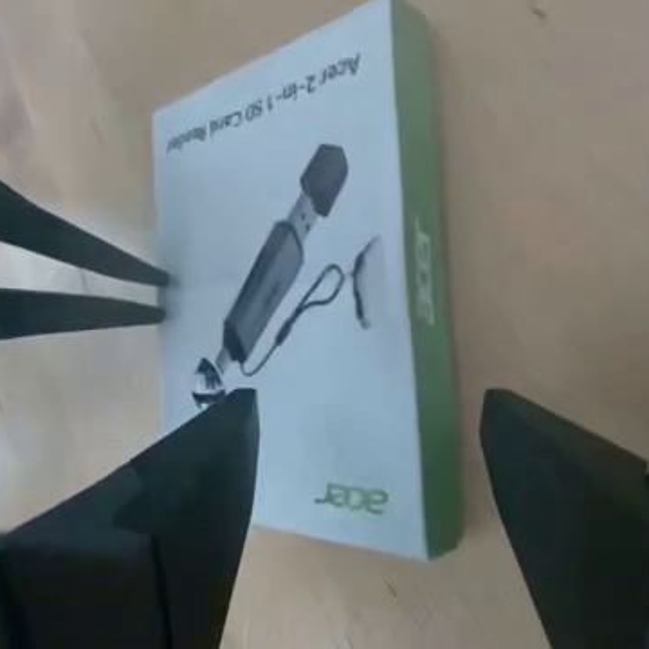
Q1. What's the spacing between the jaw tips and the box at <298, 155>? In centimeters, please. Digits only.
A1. 6.7

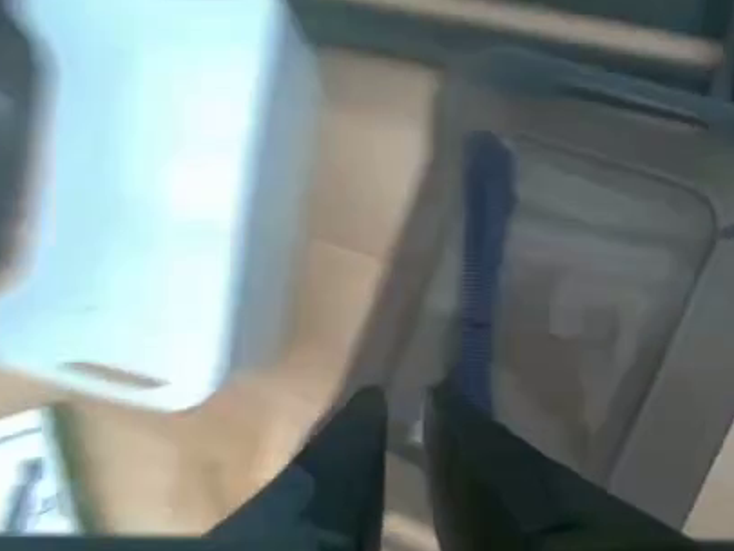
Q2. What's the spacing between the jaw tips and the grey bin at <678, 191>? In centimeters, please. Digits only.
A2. 23.1

